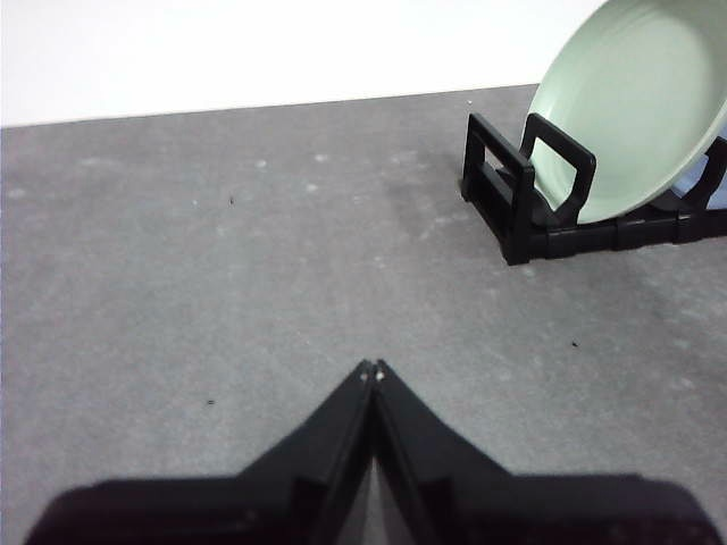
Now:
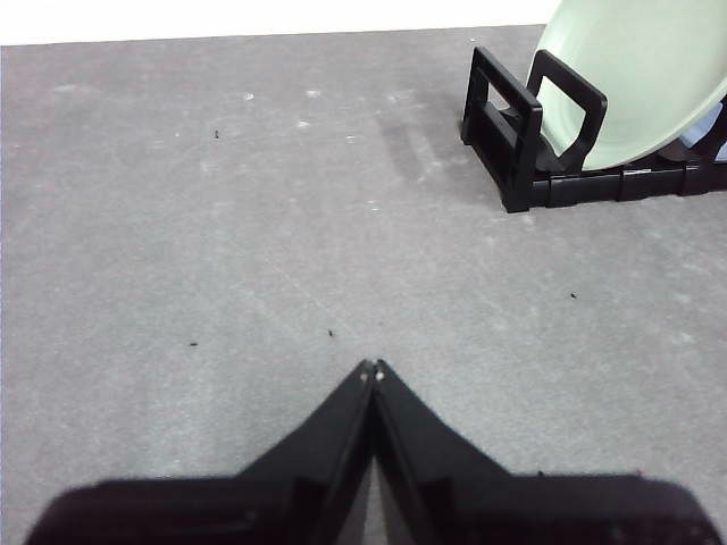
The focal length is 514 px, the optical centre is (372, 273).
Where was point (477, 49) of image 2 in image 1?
[472, 115]
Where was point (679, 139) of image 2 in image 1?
[671, 189]
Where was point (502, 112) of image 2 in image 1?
[499, 171]
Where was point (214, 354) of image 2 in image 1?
[230, 411]
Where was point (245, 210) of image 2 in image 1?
[259, 271]
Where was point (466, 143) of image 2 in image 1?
[466, 200]
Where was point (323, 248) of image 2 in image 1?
[332, 304]
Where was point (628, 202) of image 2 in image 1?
[625, 251]
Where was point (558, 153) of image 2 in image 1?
[554, 208]
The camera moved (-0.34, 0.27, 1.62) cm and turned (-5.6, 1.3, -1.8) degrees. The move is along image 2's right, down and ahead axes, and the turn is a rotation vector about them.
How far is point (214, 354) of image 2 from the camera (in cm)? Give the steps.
In image 1: (230, 411)
Lens distortion: small
Without the rotation = (230, 411) rotated by (5.6, -1.3, 1.8) degrees = (217, 354)
Parallax in x = 217 - 214 = 3 px, too small to triangulate
Depth by eye ~ 26.4 cm
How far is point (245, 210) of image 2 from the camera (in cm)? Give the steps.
In image 1: (259, 271)
Lens distortion: small
Without the rotation = (259, 271) rotated by (5.6, -1.3, 1.8) degrees = (247, 217)
Parallax in y = 217 - 210 = 7 px, too small to triangulate
Depth by eye ~ 36.1 cm
